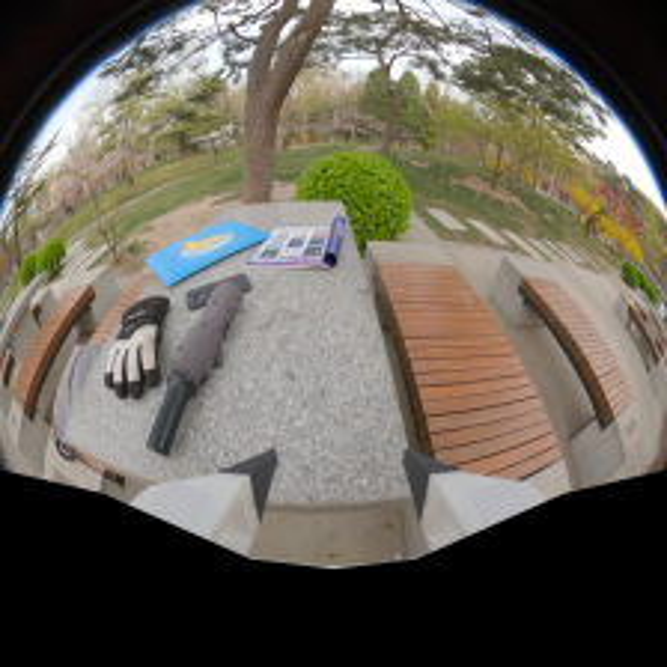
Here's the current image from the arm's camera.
The point at [525, 430] has a depth from the camera of 0.632 metres.
The depth of the point at [439, 394] is 0.751 metres.
Checking the point at [302, 192] against the point at [531, 430], the farther from the camera turns out to be the point at [302, 192].
The point at [522, 394] has a depth from the camera of 0.733 metres.
The point at [358, 221] has a depth from the camera of 1.864 metres.
The estimated depth of the point at [218, 460] from the camera is 0.267 metres.
From the point at [439, 394] to the point at [525, 430] it is 0.345 metres.
